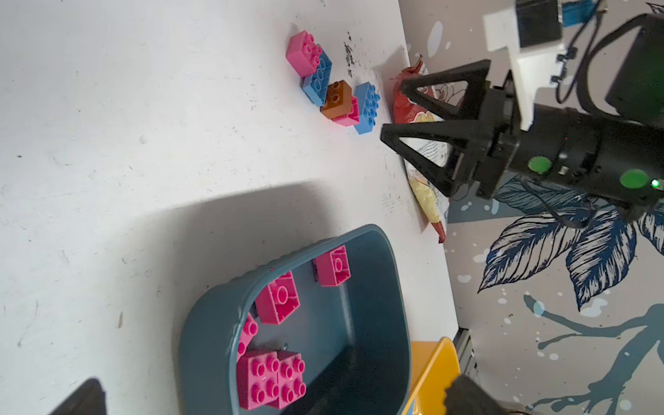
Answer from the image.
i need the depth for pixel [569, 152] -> It's 31.5 cm away.
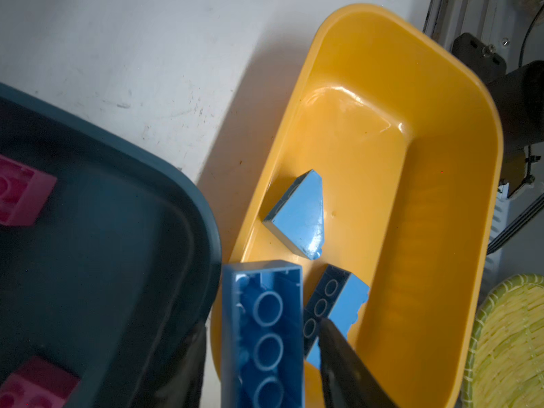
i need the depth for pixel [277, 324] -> It's 9.3 cm away.
